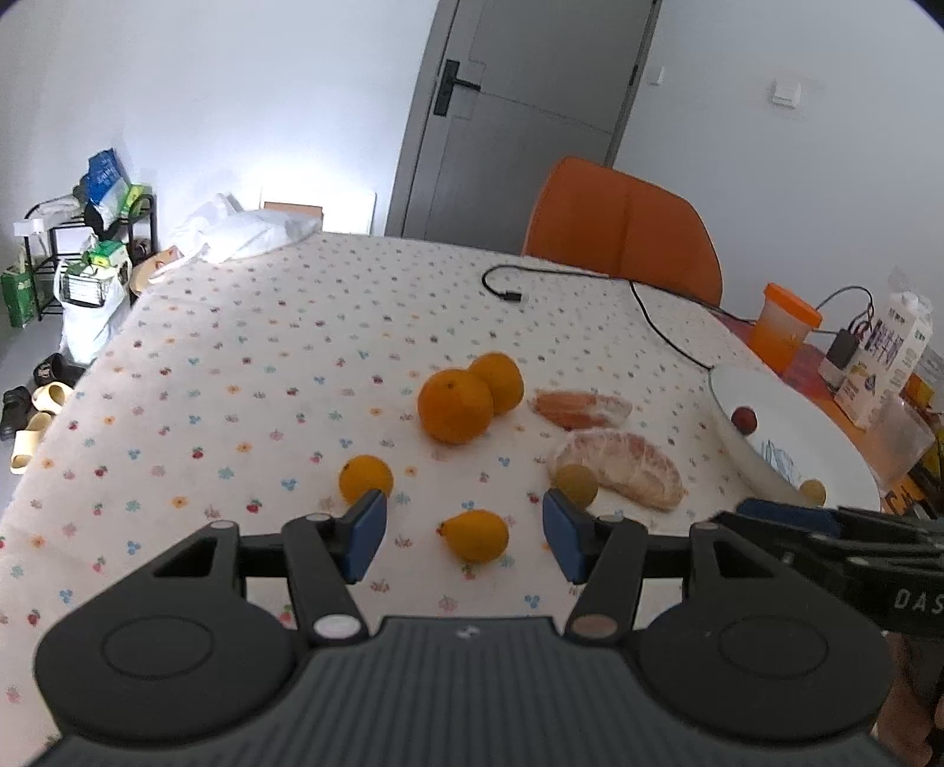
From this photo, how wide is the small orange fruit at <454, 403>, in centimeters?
4.1 centimeters
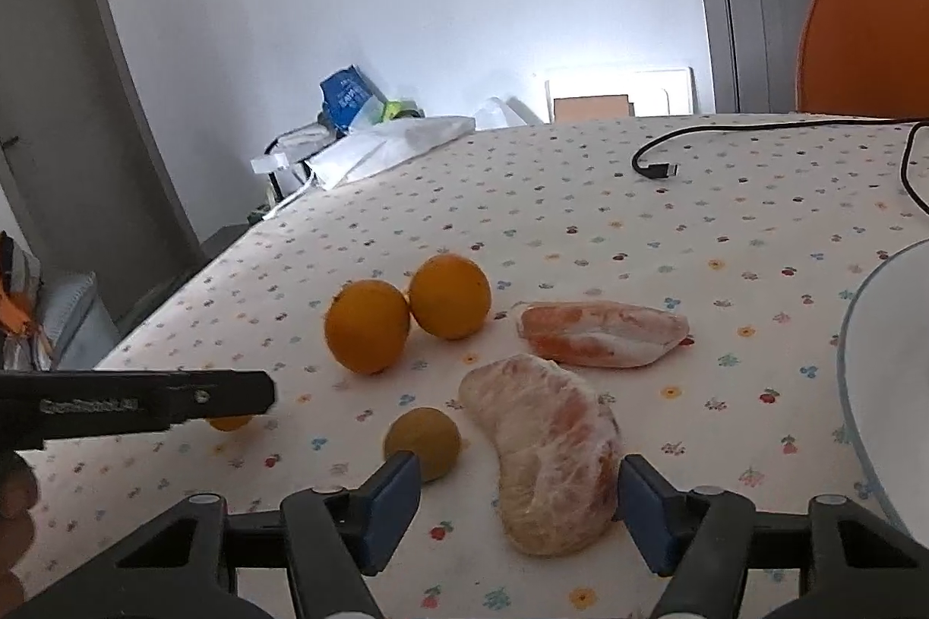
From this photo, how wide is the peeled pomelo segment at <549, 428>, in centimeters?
3.9 centimeters
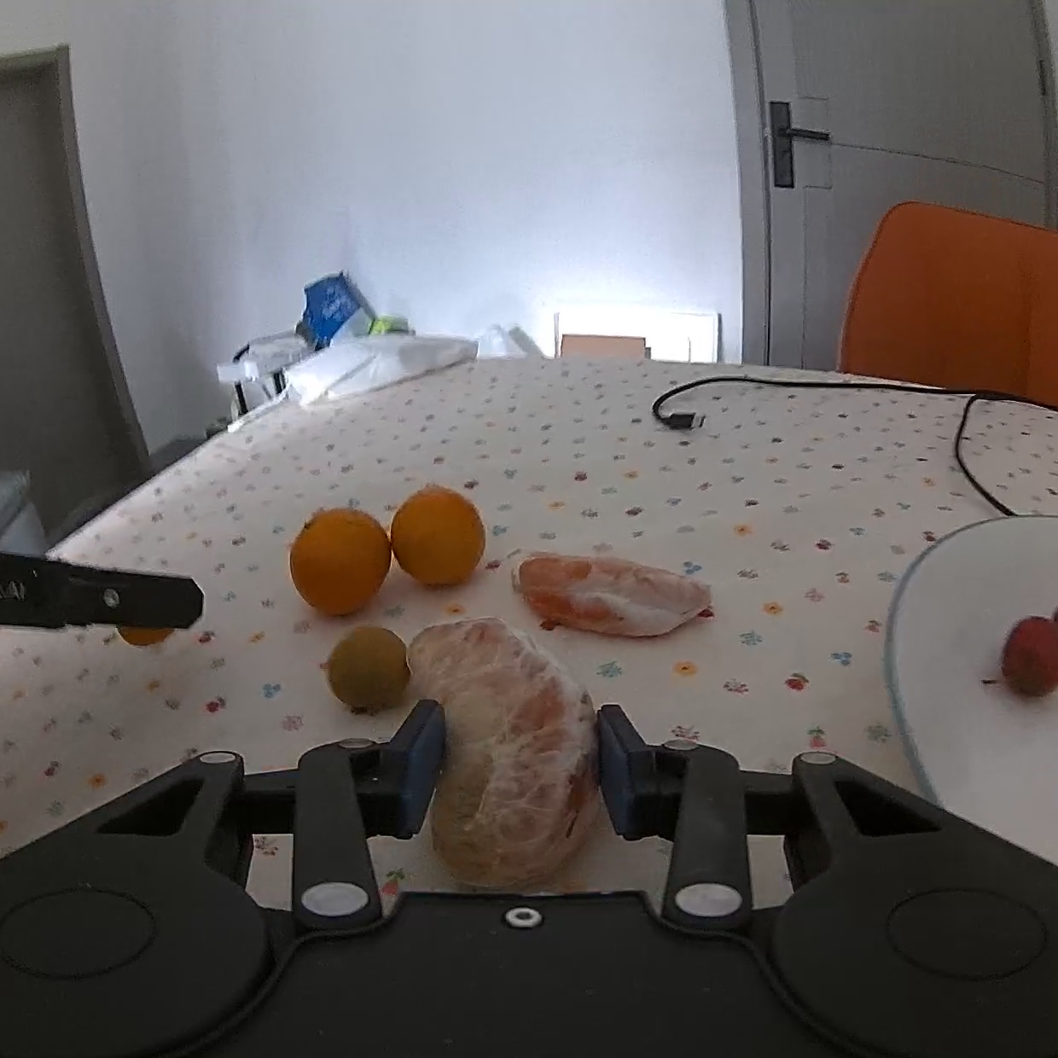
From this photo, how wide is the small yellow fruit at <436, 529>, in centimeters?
3.7 centimeters
